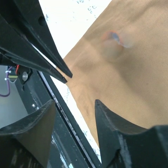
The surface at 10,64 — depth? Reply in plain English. The range from the camera to the surface at 10,64 is 0.45 m.
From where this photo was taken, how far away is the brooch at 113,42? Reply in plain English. The brooch at 113,42 lies at roughly 0.26 m from the camera.
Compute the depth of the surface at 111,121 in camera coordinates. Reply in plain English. Relative to the camera, the surface at 111,121 sits at a depth of 0.09 m.
